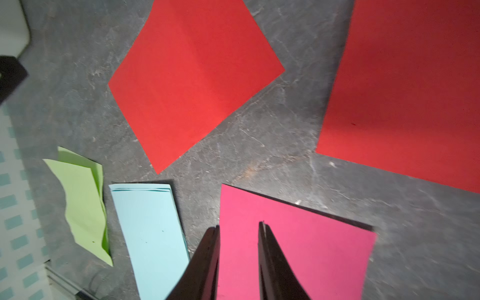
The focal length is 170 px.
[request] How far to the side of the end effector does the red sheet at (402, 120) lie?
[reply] Right 4.8in.
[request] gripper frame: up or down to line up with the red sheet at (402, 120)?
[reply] Up.
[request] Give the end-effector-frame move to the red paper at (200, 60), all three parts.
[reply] Left 1.6in; up 3.3in; forward 5.5in.
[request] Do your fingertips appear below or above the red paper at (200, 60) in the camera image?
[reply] Below.
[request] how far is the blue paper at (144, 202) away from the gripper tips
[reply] 8.8in.
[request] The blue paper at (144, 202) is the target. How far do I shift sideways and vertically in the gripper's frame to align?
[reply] Left 5.8in; down 4.1in.
